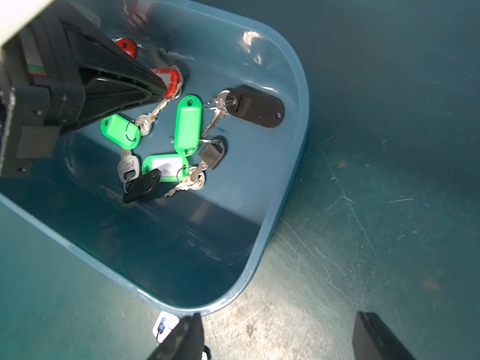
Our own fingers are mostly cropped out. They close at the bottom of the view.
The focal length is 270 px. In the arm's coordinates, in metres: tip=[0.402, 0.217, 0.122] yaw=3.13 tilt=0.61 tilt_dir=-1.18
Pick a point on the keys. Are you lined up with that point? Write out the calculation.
Keys: pixel (188, 123)
Going straight down, the gripper lands at: (317, 273)
Gap right in the picture ≈ -0.103 m
Gap up in the picture ≈ 0.110 m
Picture right, in the arm's axes = (cos(yaw), sin(yaw)) = (cos(3.13), sin(3.13)) = (-1.000, 0.012)
Picture up, in the arm's axes = (-sin(yaw), cos(yaw)) = (-0.012, -1.000)
Move = gap right * picture right + gap up * picture up = -0.103 * (-1.000, 0.012) + 0.110 * (-0.012, -1.000) = (0.102, -0.111) m
Target = tip + move = (0.402, 0.217) + (0.102, -0.111) = (0.504, 0.106) m
Distance to move = sqrt(0.102^2 + (-0.111)^2) = 0.151 m
Lined up (within 0.02 m)? 0.151 >= 0.02, so no
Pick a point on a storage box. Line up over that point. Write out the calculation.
Storage box: pixel (200, 253)
Going straight down, the gripper lands at: (317, 273)
Gap right in the picture ≈ -0.093 m
Gap up in the picture ≈ 0.010 m
Picture right, in the arm's axes = (cos(yaw), sin(yaw)) = (cos(3.13), sin(3.13)) = (-1.000, 0.012)
Picture up, in the arm's axes = (-sin(yaw), cos(yaw)) = (-0.012, -1.000)
Move = gap right * picture right + gap up * picture up = -0.093 * (-1.000, 0.012) + 0.010 * (-0.012, -1.000) = (0.093, -0.011) m
Target = tip + move = (0.402, 0.217) + (0.093, -0.011) = (0.495, 0.206) m
Distance to move = sqrt(0.093^2 + (-0.011)^2) = 0.094 m
Lined up to begin with (within 0.02 m)? 0.094 >= 0.02, so no
